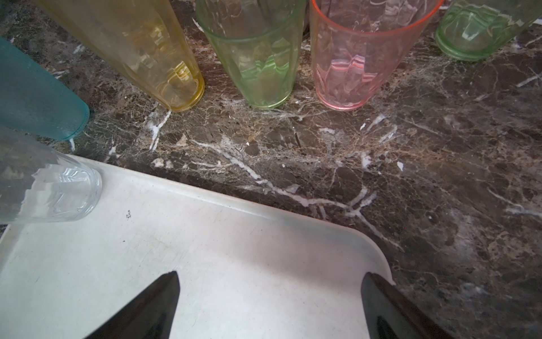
In which direction and by how much should the end effector translate sideways to align with the tall green tumbler at [478, 25]?
=> right by 192 mm
For this image, determine the depth of the tall green tumbler at [478, 25].
=> 172 mm
